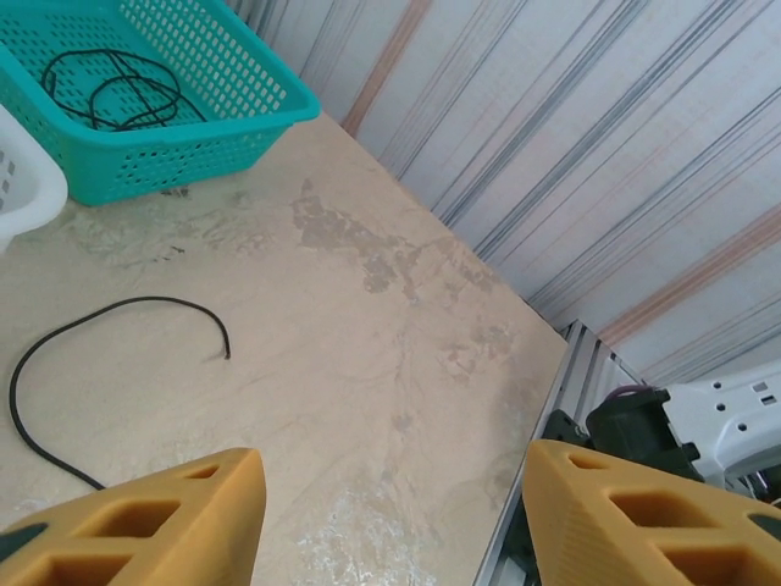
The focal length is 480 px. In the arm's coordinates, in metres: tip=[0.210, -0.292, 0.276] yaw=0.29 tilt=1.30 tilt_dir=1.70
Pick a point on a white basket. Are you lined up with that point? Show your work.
White basket: pixel (33, 186)
Where the gripper would land if lowered straight down: below the picture
Offset right in the picture ~ -0.151 m
Offset up in the picture ~ 0.193 m
Picture right, in the arm's axes = (cos(yaw), sin(yaw)) = (cos(0.29), sin(0.29)) = (0.958, 0.286)
Picture up, in the arm's axes = (-sin(yaw), cos(yaw)) = (-0.286, 0.958)
Move = offset right * picture right + offset up * picture up = -0.151 * (0.958, 0.286) + 0.193 * (-0.286, 0.958) = (-0.200, 0.142) m
Goal = tip + move = (0.210, -0.292) + (-0.200, 0.142) = (0.010, -0.150) m
Distance to move = sqrt((-0.200)**2 + 0.142**2) = 0.245 m
Lined up (within 0.02 m)? 0.245 >= 0.02, so no
